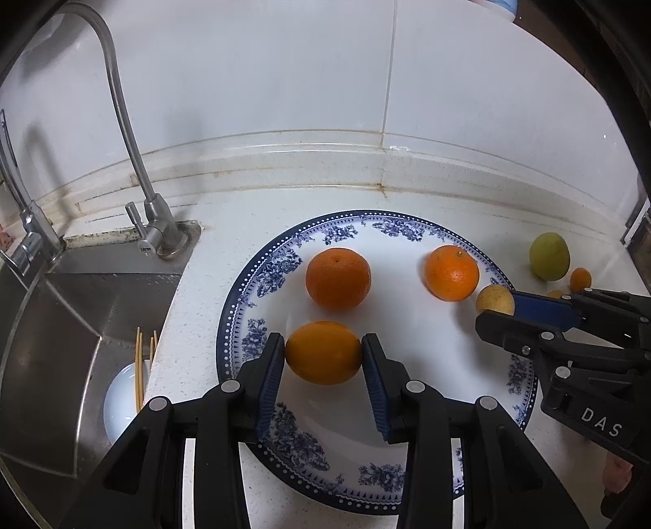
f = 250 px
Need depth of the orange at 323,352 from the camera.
approx. 0.107 m

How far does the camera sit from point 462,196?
approx. 0.263 m

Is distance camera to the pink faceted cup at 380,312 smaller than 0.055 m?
pink faceted cup not visible

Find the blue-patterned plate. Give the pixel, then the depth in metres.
383,477, 0.091 m

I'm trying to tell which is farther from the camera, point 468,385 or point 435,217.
point 435,217

